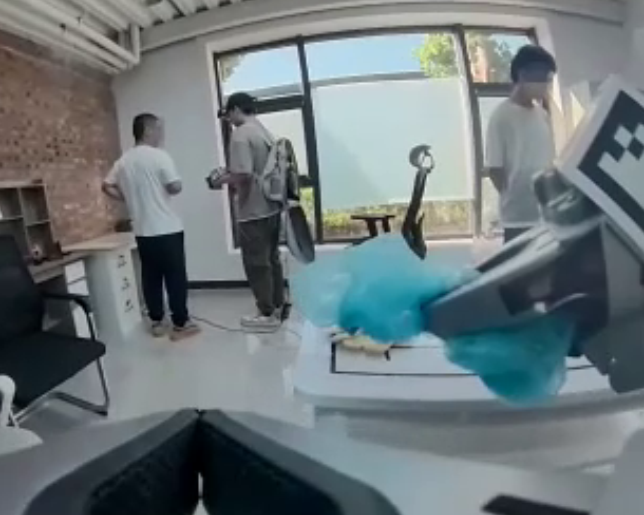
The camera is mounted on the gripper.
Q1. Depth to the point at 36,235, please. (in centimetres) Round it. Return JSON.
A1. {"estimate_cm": 164}

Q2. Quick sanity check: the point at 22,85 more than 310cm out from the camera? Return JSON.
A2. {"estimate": false}

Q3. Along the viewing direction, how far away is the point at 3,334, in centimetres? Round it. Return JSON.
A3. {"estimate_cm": 91}

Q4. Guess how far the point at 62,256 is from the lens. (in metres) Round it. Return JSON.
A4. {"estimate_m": 1.67}

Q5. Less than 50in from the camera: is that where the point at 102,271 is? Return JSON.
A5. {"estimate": false}

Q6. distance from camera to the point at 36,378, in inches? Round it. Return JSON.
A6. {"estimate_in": 31}

